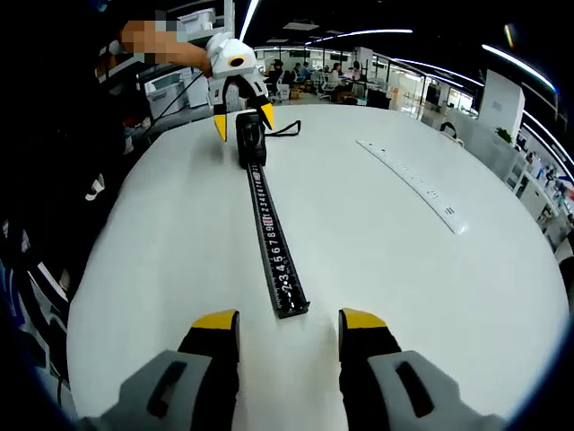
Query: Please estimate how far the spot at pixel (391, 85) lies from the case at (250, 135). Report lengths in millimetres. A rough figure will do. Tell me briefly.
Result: It comes to 6263 mm.
